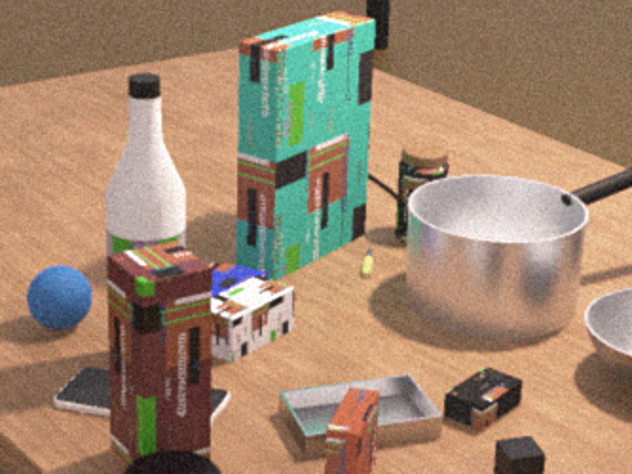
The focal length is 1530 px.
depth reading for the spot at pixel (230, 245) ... 6.1ft
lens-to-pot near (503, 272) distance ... 5.3ft
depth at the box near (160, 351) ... 4.3ft
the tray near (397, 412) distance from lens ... 4.9ft
